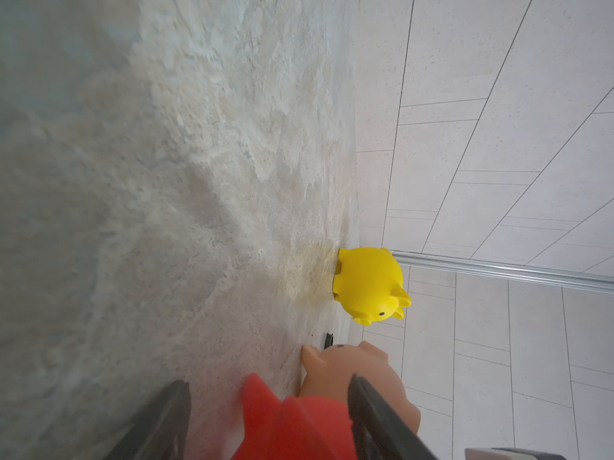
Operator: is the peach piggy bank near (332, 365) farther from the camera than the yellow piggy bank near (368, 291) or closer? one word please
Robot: Closer.
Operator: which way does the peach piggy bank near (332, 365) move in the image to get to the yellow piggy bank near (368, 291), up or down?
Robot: Up.
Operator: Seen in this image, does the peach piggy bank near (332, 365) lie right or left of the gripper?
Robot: Right.
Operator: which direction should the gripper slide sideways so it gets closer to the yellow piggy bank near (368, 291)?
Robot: Right.
